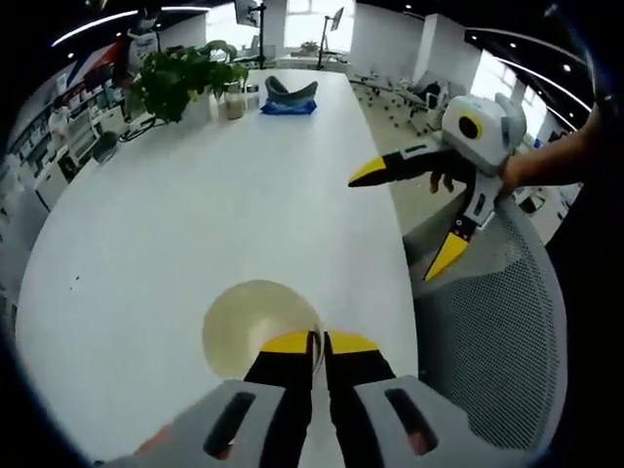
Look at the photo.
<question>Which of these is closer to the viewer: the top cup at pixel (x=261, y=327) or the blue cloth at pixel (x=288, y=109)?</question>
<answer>the top cup</answer>
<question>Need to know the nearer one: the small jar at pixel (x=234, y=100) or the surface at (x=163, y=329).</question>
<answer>the surface at (x=163, y=329)</answer>
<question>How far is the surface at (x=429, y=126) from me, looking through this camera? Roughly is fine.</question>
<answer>about 2.79 metres</answer>
